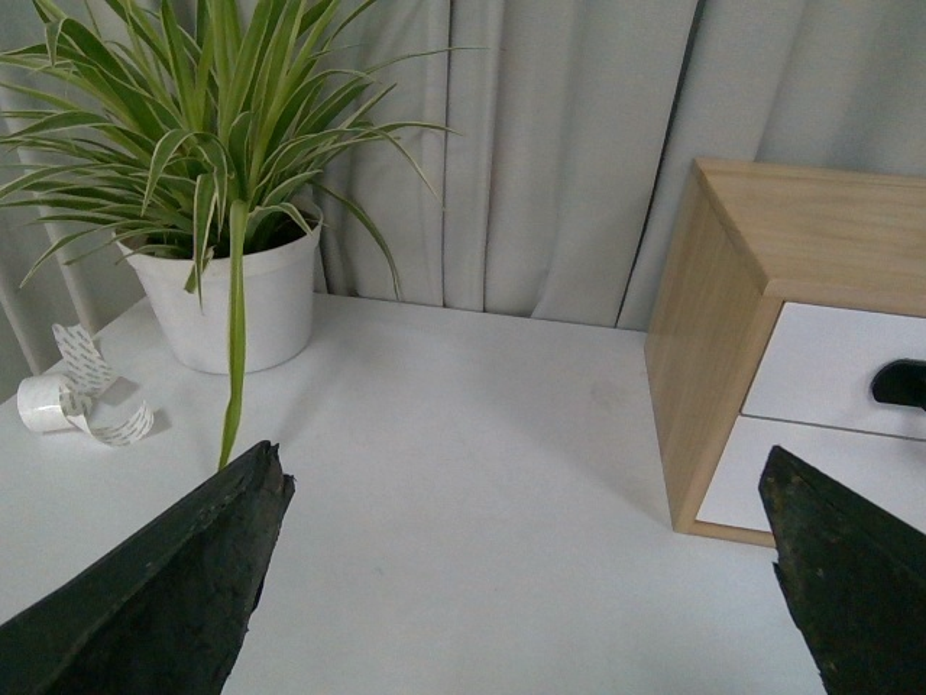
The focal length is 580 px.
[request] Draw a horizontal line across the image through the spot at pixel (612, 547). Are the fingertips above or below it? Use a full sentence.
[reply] In the image, the fingertips are above the spot at pixel (612, 547).
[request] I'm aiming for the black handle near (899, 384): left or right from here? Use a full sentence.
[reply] Horizontally, the black handle near (899, 384) is offset from the gripper to the right.
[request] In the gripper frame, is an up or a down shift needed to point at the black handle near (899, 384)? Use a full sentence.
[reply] In the gripper's frame, pointing straight at the black handle near (899, 384) requires the gripper to move down.
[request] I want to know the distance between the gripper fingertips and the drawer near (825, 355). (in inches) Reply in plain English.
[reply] Straight-line range from the fingertips to the drawer near (825, 355): 11.8 inches.
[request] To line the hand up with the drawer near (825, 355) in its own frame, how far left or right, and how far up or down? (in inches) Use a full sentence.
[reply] To line the gripper up with the drawer near (825, 355) in its own frame, it should move 7.7 inches right and 3.8 inches down.
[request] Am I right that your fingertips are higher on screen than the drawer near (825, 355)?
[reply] No.
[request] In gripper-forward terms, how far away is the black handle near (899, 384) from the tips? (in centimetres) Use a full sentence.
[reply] Only counting the approach direction, the black handle near (899, 384) is forward of the fingertip plane by 19.4 centimetres.
